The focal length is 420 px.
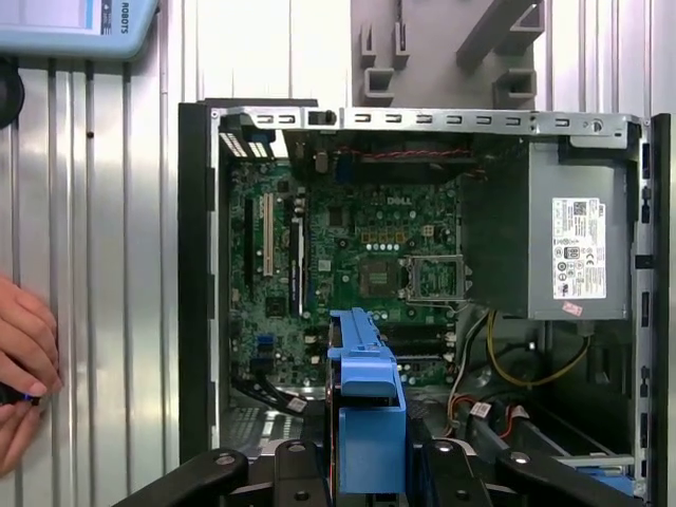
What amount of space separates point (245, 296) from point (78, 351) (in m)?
0.197

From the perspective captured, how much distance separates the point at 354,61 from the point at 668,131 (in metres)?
0.301

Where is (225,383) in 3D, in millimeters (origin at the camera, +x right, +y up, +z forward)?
(-101, -116, 385)

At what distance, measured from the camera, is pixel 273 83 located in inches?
18.41

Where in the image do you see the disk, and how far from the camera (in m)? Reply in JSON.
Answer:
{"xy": [367, 406], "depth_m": 0.136}

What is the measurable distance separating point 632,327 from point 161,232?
452mm

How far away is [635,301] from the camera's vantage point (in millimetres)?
314

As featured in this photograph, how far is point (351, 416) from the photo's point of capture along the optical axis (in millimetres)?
133

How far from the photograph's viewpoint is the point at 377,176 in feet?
1.207

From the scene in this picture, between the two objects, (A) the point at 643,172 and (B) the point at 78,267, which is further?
(B) the point at 78,267

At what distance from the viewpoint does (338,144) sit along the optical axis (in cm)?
33.5

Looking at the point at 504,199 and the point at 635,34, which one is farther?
the point at 635,34

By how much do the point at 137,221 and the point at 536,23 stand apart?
18.85 inches

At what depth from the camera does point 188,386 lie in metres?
0.290

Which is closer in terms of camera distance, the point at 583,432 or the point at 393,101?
the point at 583,432

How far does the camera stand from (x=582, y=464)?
0.311 m

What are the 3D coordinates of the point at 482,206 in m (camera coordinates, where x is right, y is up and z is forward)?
(0.143, 0.051, 0.409)

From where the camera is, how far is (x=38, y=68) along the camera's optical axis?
1.490 feet
